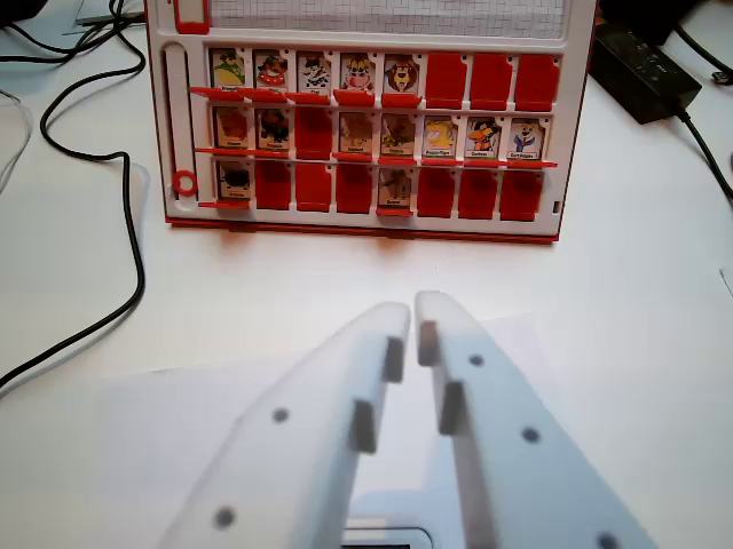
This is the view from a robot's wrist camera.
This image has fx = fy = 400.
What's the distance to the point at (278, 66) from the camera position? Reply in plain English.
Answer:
The point at (278, 66) sits about 28.0 cm away.
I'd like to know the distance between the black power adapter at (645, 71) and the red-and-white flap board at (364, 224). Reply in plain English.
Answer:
Best guess: 30.5 cm.
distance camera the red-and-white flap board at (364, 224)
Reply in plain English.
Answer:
It's 30.9 cm away.
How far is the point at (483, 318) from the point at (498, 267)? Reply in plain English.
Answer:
roughly 4.5 cm
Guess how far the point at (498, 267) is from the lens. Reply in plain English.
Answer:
Its depth is about 30.3 cm.
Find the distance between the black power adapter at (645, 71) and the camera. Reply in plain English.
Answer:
36.8 cm from the camera.
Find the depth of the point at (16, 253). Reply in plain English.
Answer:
The point at (16, 253) sits about 30.8 cm away.
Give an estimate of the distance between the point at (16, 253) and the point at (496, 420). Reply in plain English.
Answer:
It comes to 38.6 cm.
